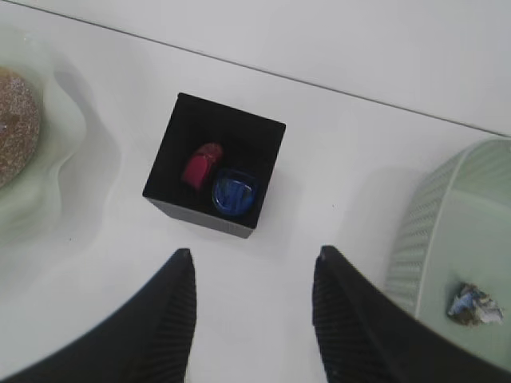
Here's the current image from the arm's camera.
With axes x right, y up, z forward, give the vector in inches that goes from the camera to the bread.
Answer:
-7.2, 1.7, 11.7
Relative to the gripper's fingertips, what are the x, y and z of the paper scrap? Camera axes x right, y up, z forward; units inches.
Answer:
6.8, -3.0, 7.5
